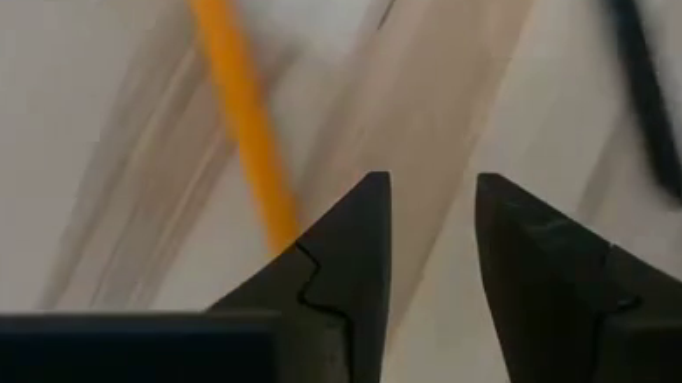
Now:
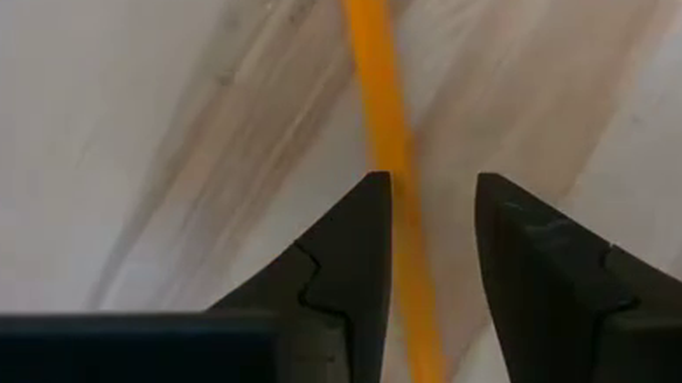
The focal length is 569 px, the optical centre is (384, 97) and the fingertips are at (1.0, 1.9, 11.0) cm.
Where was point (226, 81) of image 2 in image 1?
[123, 165]
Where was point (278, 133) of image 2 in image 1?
[171, 209]
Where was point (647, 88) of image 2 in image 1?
[497, 126]
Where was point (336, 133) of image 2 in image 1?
[224, 201]
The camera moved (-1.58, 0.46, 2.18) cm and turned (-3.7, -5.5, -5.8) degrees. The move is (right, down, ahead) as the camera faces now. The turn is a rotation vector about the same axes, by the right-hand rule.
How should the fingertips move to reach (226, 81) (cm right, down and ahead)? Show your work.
Same point in image 1: (123, 165)
Lens distortion: small
Without the rotation = (123, 165) rotated by (3.7, 5.5, 5.8) degrees = (184, 103)
Parallax in x = 184 - 226 = -42 px
Pixels from centre = 184 - 384 = -200 px
Depth = (focal length * move right - pixels from centre * move ahead) / parallax = (569 * (-1.58) - (-200) * 2.18) / (-42) = (-899.02 - (-436)) / (-42) = -463.02 / (-42) = 11.0 cm
Right of the camera = (x - centre x) * depth / focal length = (226 - 384) * 11.0 / 569 = -3.1 cm
Down from the camera = (y - centre y) * depth / focal length = (81 - 97) * 11.0 / 569 = -0.3 cm
From the fingertips = (right, down, depth) - fingertips = (-3.1, -0.3, 11.0) - (1.0, 1.9, 11.0) = (-4.1, -2.2, 0.0) cm
Between the fingers? no
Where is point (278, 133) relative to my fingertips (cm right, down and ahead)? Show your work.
Same point in image 1: (171, 209)
Lens distortion: small
Without the rotation = (171, 209) rotated by (3.7, 5.5, 5.8) degrees = (225, 150)
Parallax in x = 225 - 278 = -53 px
Pixels from centre = 225 - 384 = -159 px
Depth = (focal length * move right - pixels from centre * move ahead) / parallax = (569 * (-1.58) - (-159) * 2.18) / (-53) = (-899.02 - (-346.62)) / (-53) = -552.4 / (-53) = 10.4 cm
Right of the camera = (x - centre x) * depth / focal length = (278 - 384) * 10.4 / 569 = -1.9 cm
Down from the camera = (y - centre y) * depth / focal length = (133 - 97) * 10.4 / 569 = 0.7 cm
From the fingertips = (right, down, depth) - fingertips = (-1.9, 0.7, 10.4) - (1.0, 1.9, 11.0) = (-2.9, -1.2, -0.6) cm
Between the fingers? maybe
